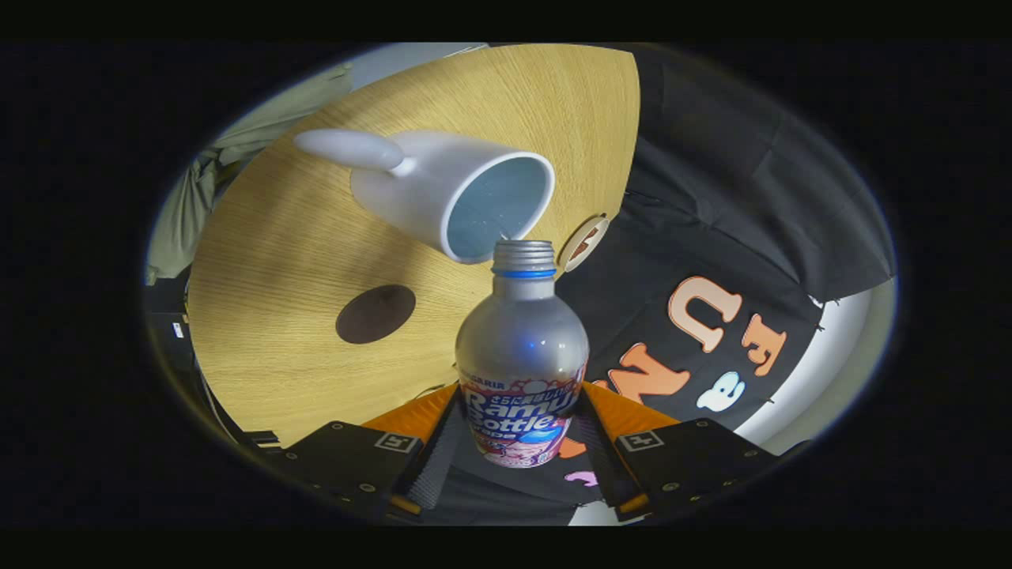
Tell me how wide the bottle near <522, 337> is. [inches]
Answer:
2.4 in
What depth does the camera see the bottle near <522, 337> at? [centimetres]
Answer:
10.1 cm
